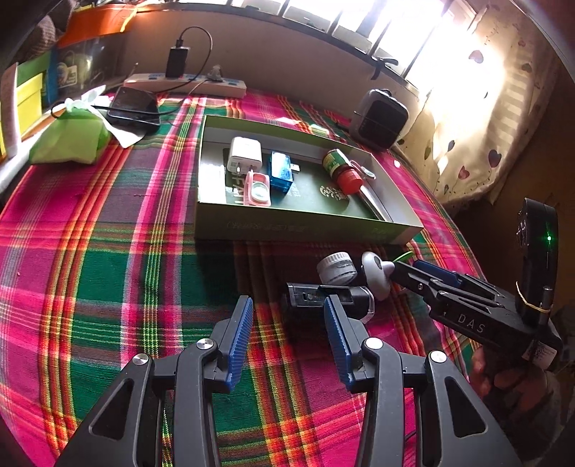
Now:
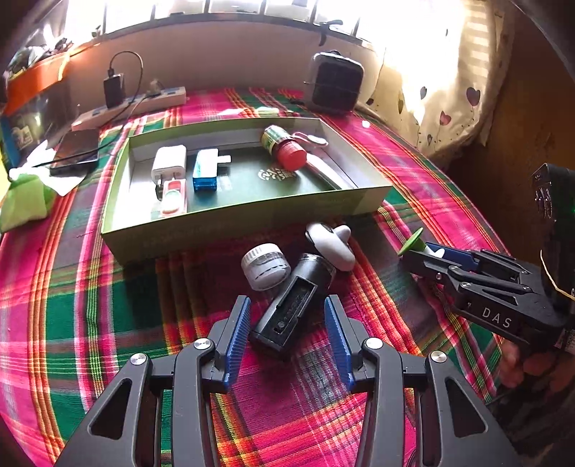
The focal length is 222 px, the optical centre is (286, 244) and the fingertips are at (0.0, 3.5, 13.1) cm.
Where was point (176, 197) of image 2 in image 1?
[264, 190]
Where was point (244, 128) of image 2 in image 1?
[310, 143]
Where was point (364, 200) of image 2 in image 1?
[402, 234]
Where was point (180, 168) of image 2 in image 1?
[258, 163]
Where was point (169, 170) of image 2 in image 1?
[248, 161]
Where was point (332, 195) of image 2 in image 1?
[386, 226]
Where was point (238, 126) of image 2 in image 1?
[305, 140]
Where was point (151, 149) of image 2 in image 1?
[224, 135]
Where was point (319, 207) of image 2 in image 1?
[373, 232]
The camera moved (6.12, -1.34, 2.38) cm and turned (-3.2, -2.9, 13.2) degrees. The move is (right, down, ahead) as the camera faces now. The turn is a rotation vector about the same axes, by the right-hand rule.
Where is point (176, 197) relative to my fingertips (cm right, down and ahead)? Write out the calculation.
Match in image 1: (264, 190)
Lens distortion: too large to triangulate
Depth: about 14.5 cm
Right of the camera: about -8.0 cm
Down from the camera: about -3.4 cm
From the fingertips = (right, down, depth) - fingertips = (-8.0, -3.4, 14.5) - (0.0, 3.5, 13.1) = (-8.0, -6.9, 1.4) cm
Would closing now pinch that exact spot? no
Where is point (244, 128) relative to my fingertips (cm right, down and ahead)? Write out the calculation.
Match in image 1: (310, 143)
Lens distortion: too large to triangulate
Depth: about 23.1 cm
Right of the camera: about -5.0 cm
Down from the camera: about -13.6 cm
From the fingertips = (right, down, depth) - fingertips = (-5.0, -13.6, 23.1) - (0.0, 3.5, 13.1) = (-5.0, -17.1, 10.0) cm
Would closing now pinch that exact spot? no
